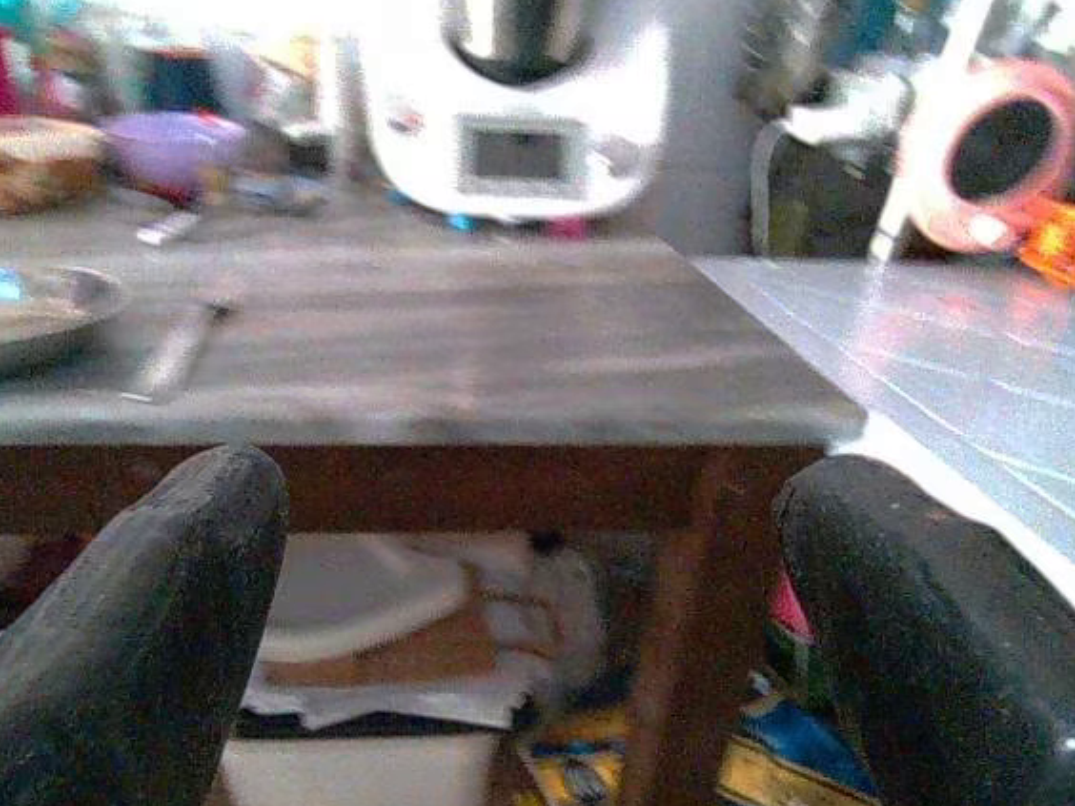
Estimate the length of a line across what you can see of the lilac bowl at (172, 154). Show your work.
Physical size: about 11.7 cm
Opposite edges: (117, 154), (239, 154)
Size in the image = 239 - 117 = 122 px
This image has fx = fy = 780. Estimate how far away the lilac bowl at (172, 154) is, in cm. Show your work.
Distance = focal length * physical size / size in the image = 780 * 11.7 / 122 = 74.8 cm
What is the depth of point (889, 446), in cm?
38.4
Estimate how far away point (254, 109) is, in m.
0.885
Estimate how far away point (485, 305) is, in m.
0.523
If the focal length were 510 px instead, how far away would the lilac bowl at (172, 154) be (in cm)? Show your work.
Distance = focal length * physical size / size in the image = 510 * 11.7 / 122 = 48.9 cm
